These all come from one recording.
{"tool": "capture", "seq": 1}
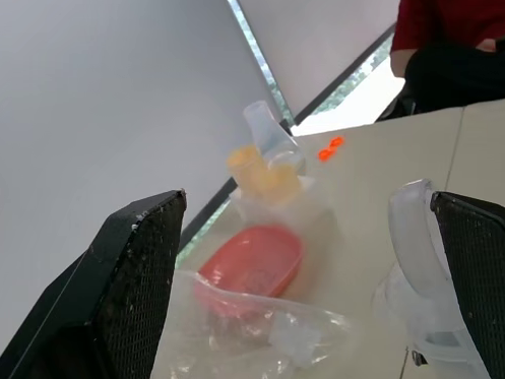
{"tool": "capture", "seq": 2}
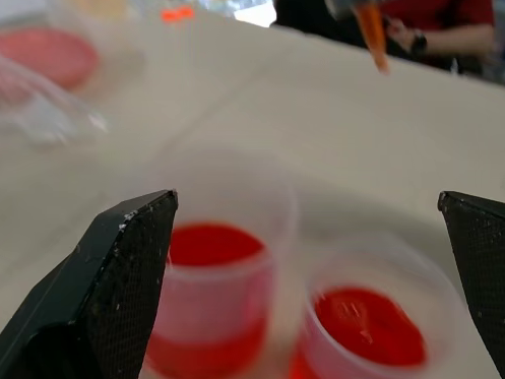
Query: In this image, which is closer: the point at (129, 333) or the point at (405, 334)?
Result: the point at (129, 333)
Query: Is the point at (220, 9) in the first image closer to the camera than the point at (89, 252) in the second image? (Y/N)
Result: N
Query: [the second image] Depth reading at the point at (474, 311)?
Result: 8.3 centimeters
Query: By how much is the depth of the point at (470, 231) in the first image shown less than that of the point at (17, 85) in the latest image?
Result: 30.7 centimeters
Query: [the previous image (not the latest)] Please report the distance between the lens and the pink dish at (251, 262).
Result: 52.1 centimeters
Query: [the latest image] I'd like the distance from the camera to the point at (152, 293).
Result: 8.2 centimeters
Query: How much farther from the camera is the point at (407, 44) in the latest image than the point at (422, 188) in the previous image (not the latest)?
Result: 79.0 centimeters
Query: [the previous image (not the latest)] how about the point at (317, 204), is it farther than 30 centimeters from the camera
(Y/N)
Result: Y
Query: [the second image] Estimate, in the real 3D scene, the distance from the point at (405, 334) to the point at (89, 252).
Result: 18.3 centimeters
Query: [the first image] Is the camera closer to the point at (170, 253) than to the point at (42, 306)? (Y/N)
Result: N
